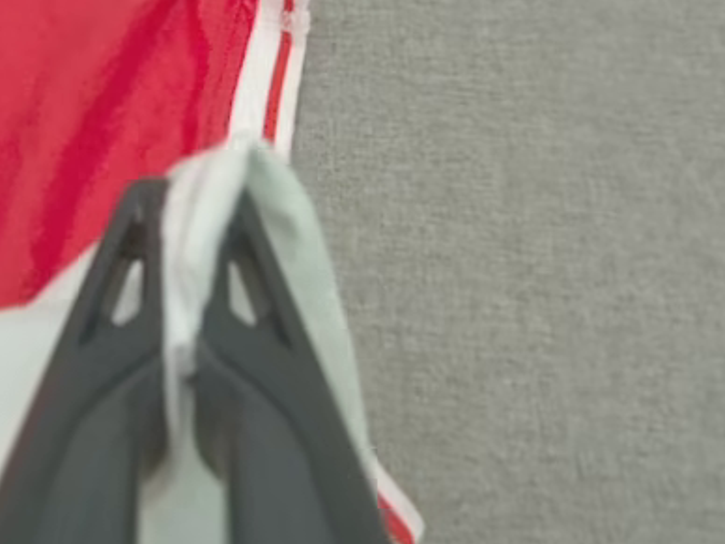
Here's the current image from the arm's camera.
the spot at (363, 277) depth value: 8.9 inches
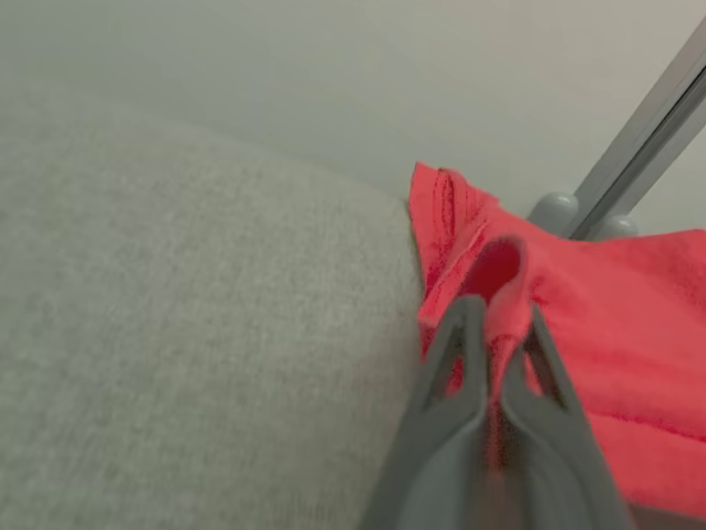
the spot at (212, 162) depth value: 9.5 inches
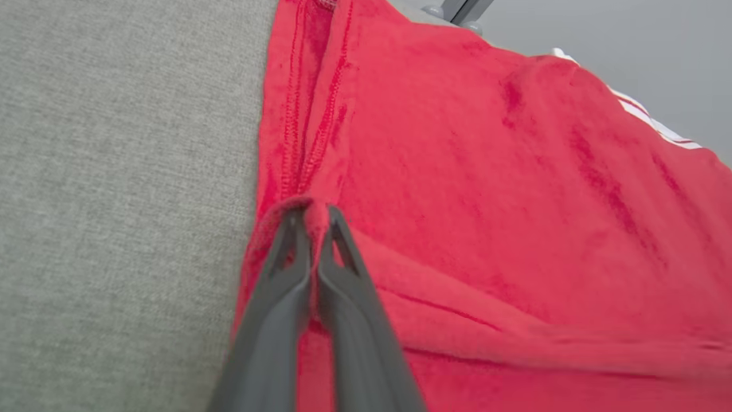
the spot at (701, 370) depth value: 7.6 inches
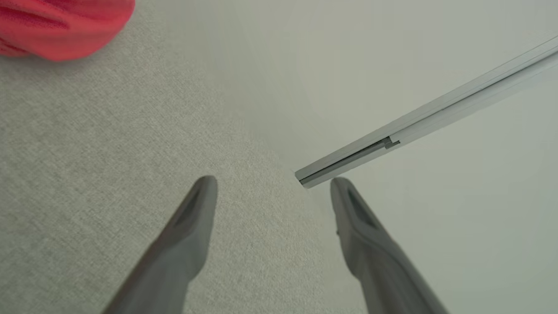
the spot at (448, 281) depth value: 34.7 inches
